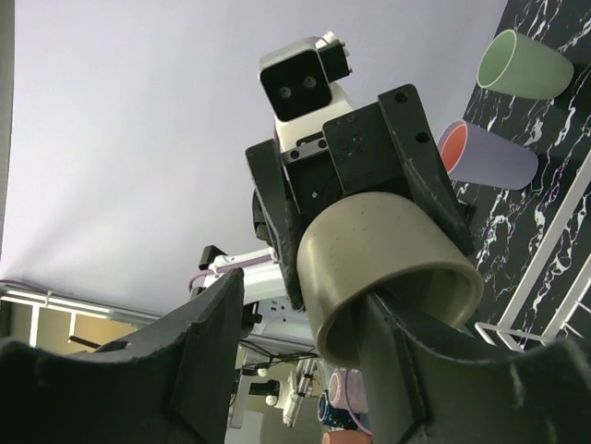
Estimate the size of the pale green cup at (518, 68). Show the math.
Actual span ~ 11.9 cm
Endpoints: (485, 53), (564, 89)
Span in pixels = sqrt((564 - 485)**2 + (89 - 53)**2) = 87 px
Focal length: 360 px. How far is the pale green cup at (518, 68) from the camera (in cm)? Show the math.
Depth = focal length * actual span / span in pixels = 360 * 11.9 / 87 = 49.2 cm
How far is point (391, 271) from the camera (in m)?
0.118
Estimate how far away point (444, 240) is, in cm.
13.4
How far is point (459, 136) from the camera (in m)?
0.542
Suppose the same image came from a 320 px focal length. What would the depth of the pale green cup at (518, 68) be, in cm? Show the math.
Depth = focal length * actual span / span in pixels = 320 * 11.9 / 87 = 43.8 cm
